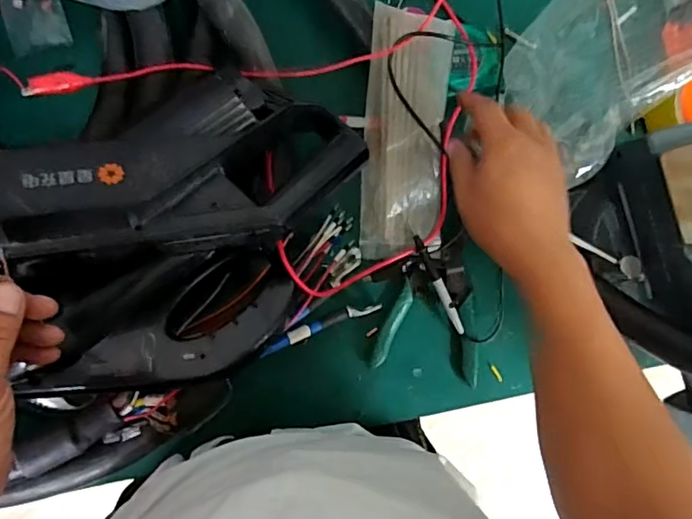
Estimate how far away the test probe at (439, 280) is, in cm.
49.8
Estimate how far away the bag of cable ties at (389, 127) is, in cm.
48.9
